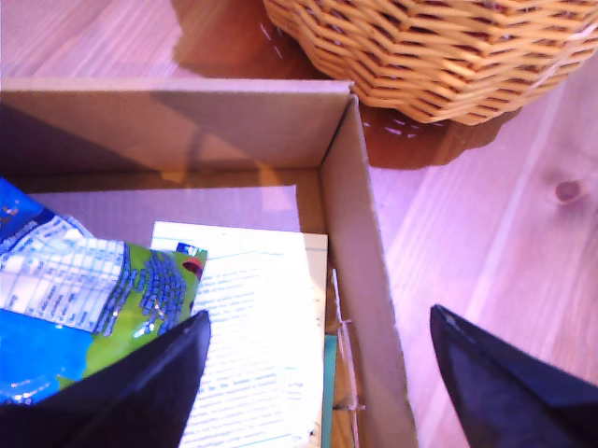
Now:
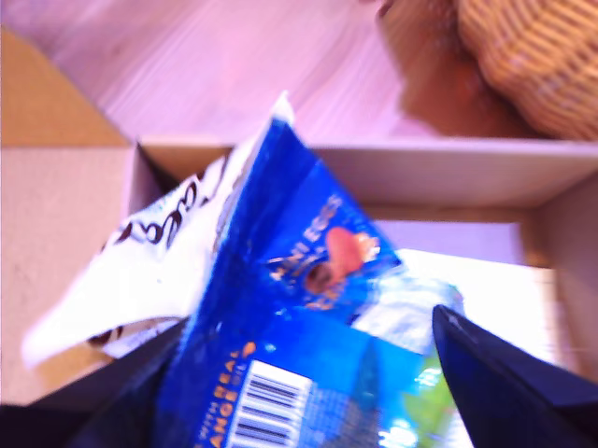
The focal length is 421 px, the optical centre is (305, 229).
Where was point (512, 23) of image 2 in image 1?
out of view
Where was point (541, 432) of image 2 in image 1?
on the gripper
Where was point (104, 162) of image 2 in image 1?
out of view
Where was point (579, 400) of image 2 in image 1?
on the gripper
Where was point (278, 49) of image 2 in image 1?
out of view
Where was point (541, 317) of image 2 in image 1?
[310, 289]
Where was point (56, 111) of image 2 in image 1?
out of view
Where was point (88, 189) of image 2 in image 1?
out of view
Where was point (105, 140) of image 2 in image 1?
out of view
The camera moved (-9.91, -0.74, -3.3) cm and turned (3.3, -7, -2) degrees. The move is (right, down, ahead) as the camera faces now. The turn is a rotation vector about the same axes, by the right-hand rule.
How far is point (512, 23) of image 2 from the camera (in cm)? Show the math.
In image 1: out of view, so can't triangulate
Depth ≈ 21.6 cm
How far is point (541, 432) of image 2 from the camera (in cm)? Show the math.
In image 1: it moves with the camera, so can't triangulate
Depth ≈ 8.1 cm
